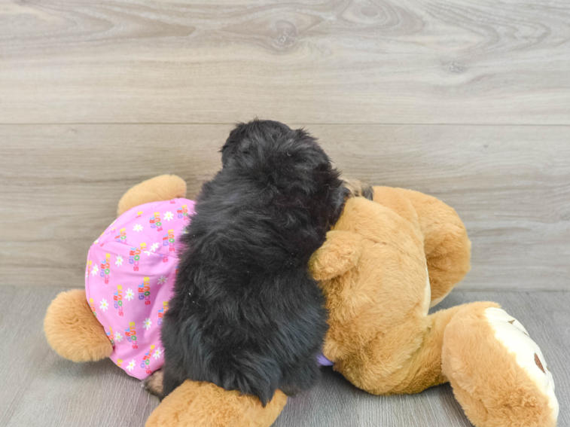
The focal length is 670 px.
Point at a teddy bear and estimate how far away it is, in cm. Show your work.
Pixel: (360, 334)
Edges: (47, 334), (525, 330)
Apparent span = sqrt((525 - 47)^2 + (334 - 330)^2) = 478 px
Physical span: about 42.0 cm
Depth = focal length * physical span / apparent span = 670 * 42.0 / 478 = 58.9 cm
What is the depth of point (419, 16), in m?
0.684
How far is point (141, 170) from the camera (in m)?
0.759
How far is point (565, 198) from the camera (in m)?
0.761
